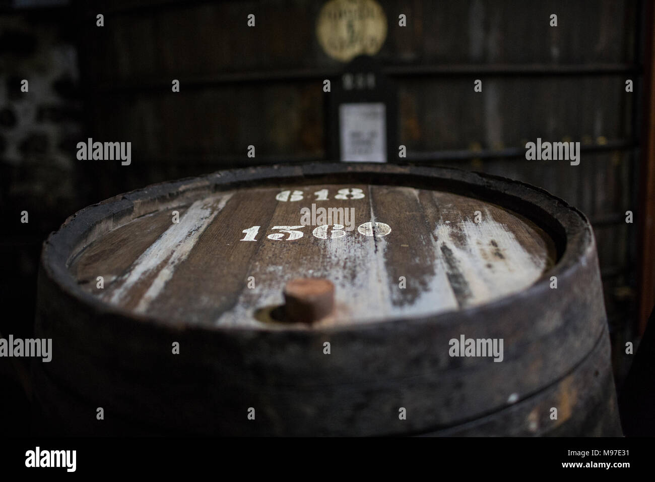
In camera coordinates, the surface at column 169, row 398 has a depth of 82.0 cm.
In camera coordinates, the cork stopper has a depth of 83.0 cm.
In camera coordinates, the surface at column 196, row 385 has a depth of 80.8 cm.
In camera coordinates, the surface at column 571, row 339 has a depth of 88.6 cm.
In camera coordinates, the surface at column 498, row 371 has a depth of 83.1 cm.
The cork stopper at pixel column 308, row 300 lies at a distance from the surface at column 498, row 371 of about 20.1 cm.
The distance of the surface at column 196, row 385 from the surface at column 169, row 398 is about 3.3 cm.
